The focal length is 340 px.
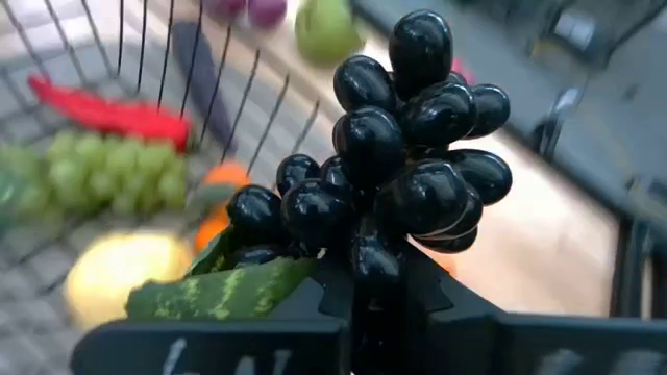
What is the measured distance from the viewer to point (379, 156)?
8.7 cm

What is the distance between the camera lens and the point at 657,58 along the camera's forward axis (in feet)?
11.03

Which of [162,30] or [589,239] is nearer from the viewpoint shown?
[162,30]

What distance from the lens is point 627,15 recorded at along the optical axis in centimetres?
330.6

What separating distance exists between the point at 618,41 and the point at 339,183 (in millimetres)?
4509

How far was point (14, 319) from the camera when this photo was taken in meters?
0.22

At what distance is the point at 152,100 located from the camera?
12.78 inches

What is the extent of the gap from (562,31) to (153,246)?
12.693 feet

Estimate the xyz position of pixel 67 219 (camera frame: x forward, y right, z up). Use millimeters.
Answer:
(246, -199, -25)

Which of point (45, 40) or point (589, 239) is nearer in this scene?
point (45, 40)

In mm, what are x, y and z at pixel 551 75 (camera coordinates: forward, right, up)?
(2689, 1794, 908)

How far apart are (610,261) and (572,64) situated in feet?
10.75

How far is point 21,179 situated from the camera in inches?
8.20

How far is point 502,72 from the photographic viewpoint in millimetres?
2436

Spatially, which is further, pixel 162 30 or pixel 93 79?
pixel 162 30

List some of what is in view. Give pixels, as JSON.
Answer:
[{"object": "green leaf", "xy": [218, 292]}]

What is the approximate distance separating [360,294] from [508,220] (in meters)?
0.41

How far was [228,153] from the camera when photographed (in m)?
0.33
